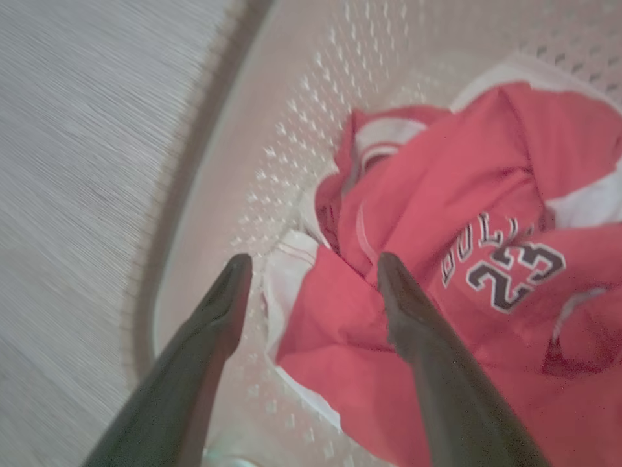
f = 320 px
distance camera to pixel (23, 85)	35 cm
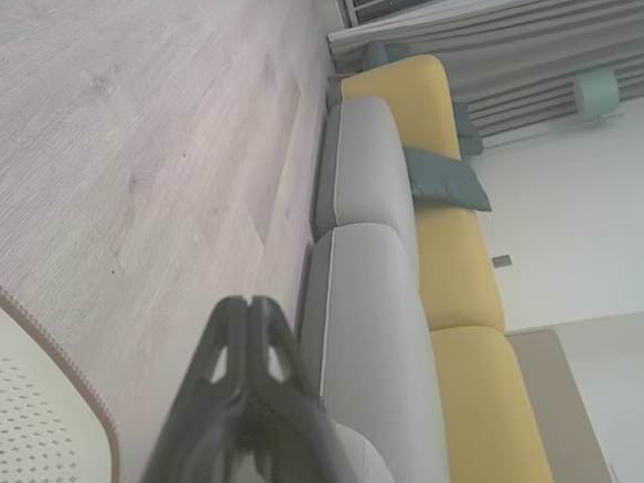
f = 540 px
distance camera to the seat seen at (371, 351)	153 cm
